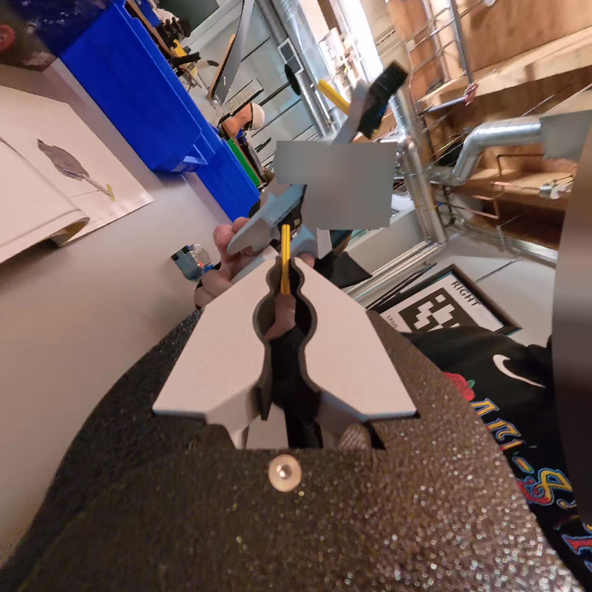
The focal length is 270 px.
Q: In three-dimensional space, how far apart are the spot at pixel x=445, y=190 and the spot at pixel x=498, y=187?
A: 107.0 cm
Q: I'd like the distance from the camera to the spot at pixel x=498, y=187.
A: 292.4 cm
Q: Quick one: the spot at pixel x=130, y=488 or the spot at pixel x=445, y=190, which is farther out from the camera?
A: The spot at pixel x=445, y=190
